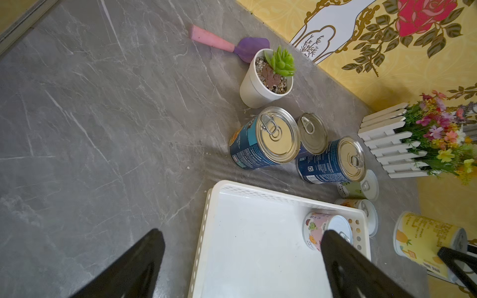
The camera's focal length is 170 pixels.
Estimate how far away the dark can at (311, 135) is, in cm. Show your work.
True span ≈ 7.2 cm
Opposite edges: (311, 113), (312, 153)
Apparent span = √((312 - 311)² + (153 - 113)²) = 40 px
Depth = focal length × true span / apparent span = 170 × 7.2 / 40 = 30.6 cm
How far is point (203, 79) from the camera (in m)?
0.347
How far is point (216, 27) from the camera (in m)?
0.391
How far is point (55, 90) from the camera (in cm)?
23.9
